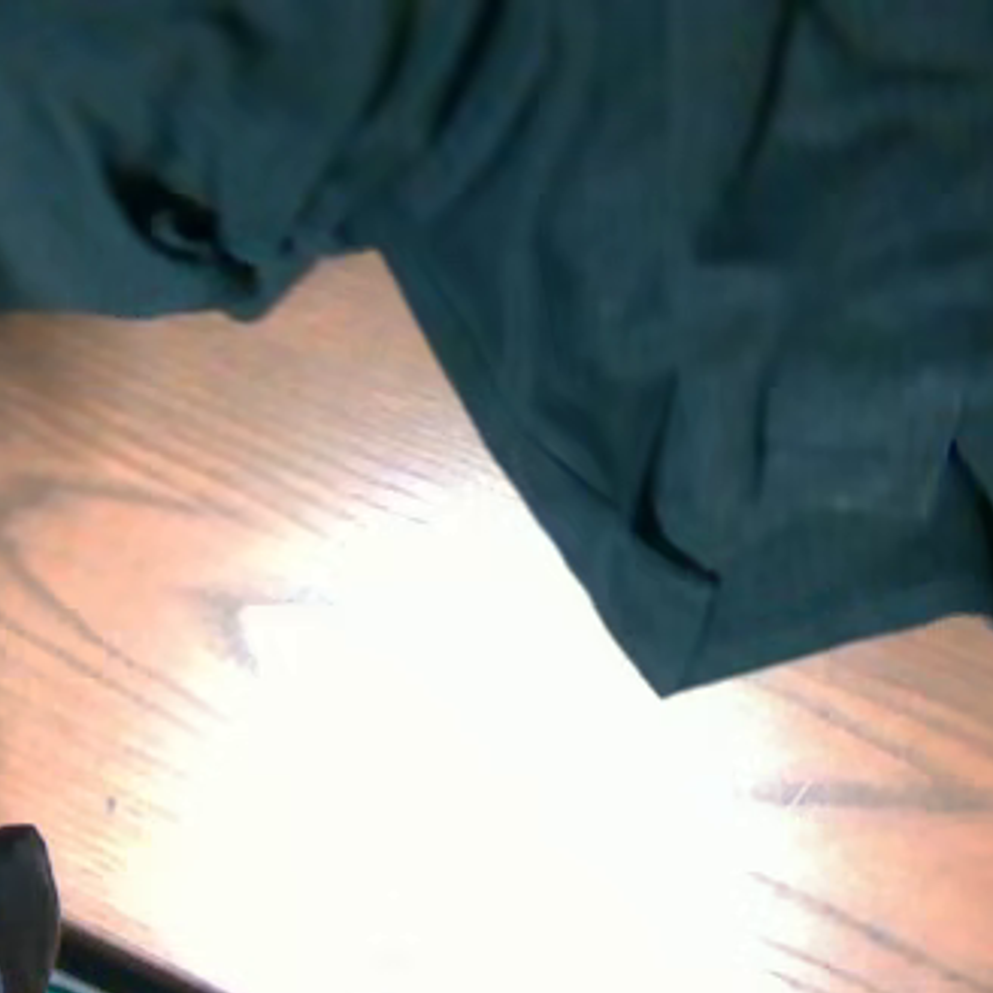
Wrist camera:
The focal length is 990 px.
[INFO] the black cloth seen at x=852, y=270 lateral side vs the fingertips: Right
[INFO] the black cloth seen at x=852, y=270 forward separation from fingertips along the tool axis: 9.9 in
